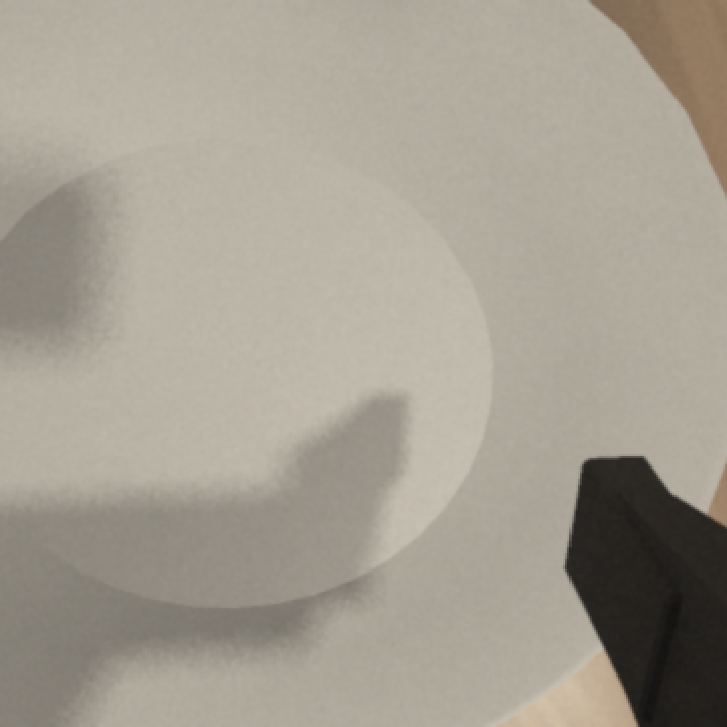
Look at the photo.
Query: How far apart are the jaw tips and the plate located at (215, 338)? I need it in inches. Leave out the unit.
Result: 2.5
Query: Forward distance along the gripper's axis, fingertips to the point at (542, 659)? I need it in inches. Leave out the unit.
Result: 1.8
Query: For the next grasp on the point at (542, 659), shift left or shift right?
Result: right
Query: Looking at the image, is the point at (170, 588) situated on the gripper's left or right?
Result: left
Query: 1 inch forward along the gripper axis — would that still leave it short of the point at (170, 588)? Reply YES or NO.
Result: YES
